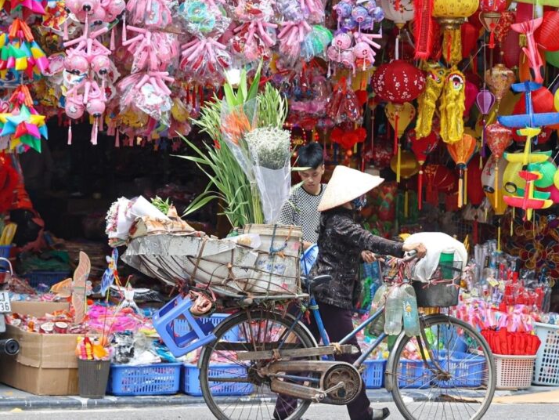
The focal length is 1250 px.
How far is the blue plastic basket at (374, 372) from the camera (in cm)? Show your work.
Edge pixels: (374, 359), (374, 388)
Real span: about 20.5 cm
Span in pixels = 388 - 359 = 29 px
Distance = focal length * real span / span in pixels = 1250 * 20.5 / 29 = 883.6 cm
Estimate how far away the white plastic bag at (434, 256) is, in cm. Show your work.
Edge pixels: (404, 245), (464, 245)
Real span: about 32.3 cm
Span in pixels = 464 - 404 = 60 px
Distance = focal length * real span / span in pixels = 1250 * 32.3 / 60 = 672.9 cm
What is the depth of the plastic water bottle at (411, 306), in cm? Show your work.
Edge pixels: (407, 283), (412, 336)
Real span: about 28.4 cm
Span in pixels = sqrt((412 - 407)^2 + (336 - 283)^2) = 53 px
Distance = focal length * real span / span in pixels = 1250 * 28.4 / 53 = 669.8 cm
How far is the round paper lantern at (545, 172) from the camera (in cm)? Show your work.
Edge pixels: (546, 161), (546, 188)
Real span: about 20.8 cm
Span in pixels = 188 - 161 = 27 px
Distance = focal length * real span / span in pixels = 1250 * 20.8 / 27 = 963.0 cm
